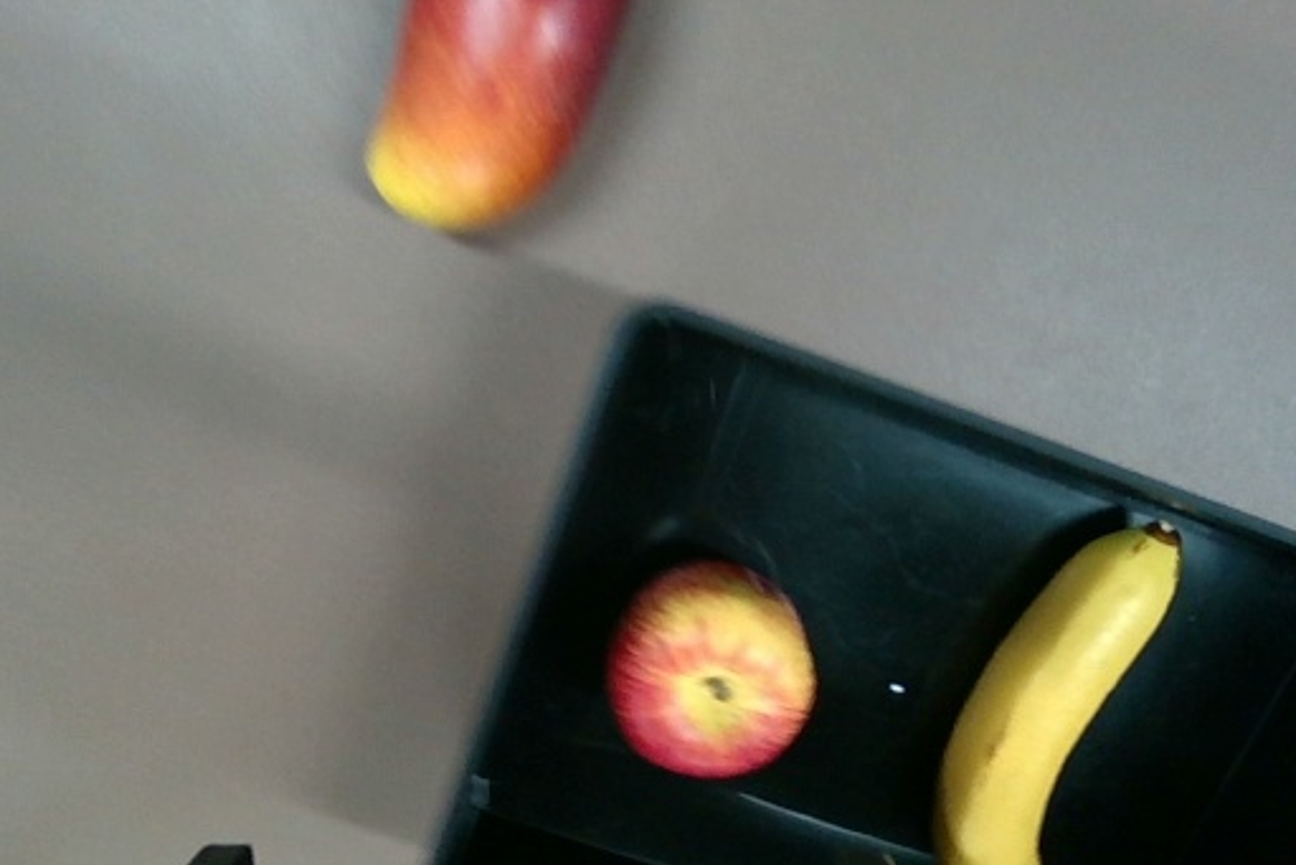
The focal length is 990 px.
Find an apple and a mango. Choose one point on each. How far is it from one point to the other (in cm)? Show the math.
Apple: pixel (711, 670), depth ≈ 32.9 cm
Mango: pixel (508, 54), depth ≈ 28.7 cm
Offset across the image ≈ 19.7 cm
Depth offset = 32.9 - 28.7 = 4.2 cm
Distance = sqrt(offset across the image^2 + depth offset^2) = sqrt(19.7^2 + 4.2^2) = 20.1 cm
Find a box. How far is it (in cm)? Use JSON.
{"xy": [802, 473], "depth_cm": 38.0}
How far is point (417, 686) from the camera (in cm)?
41.1
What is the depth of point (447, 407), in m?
0.376
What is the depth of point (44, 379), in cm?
37.7
